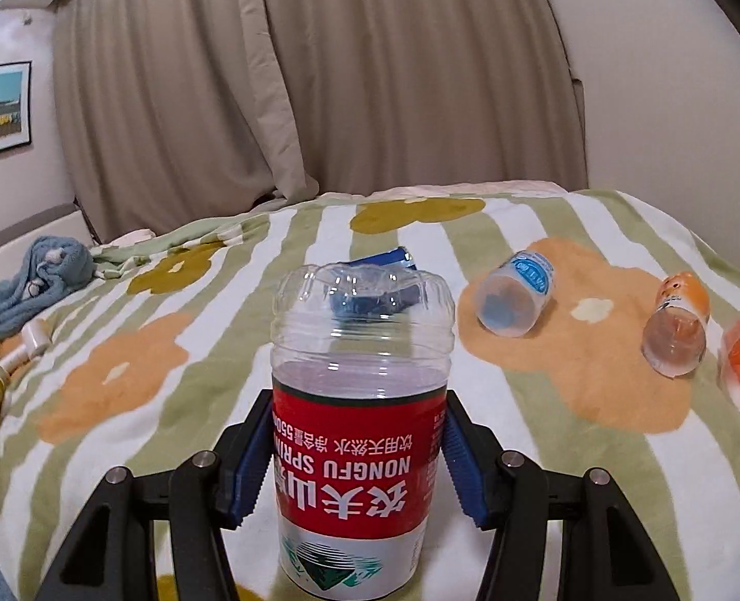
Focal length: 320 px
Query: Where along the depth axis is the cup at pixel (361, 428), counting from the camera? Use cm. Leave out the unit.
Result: 8.1
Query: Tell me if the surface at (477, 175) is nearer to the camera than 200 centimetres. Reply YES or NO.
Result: YES.
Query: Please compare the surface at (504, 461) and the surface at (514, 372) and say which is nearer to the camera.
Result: surface at (504, 461)
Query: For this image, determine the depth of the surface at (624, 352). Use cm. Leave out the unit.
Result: 18.5
